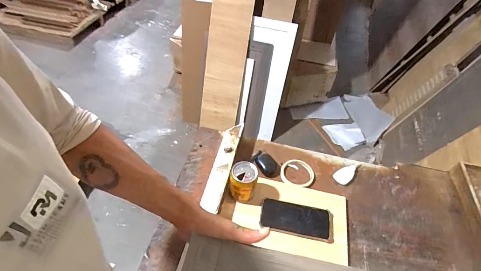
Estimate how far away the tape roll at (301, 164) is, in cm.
77.5
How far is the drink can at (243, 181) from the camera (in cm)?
68.1
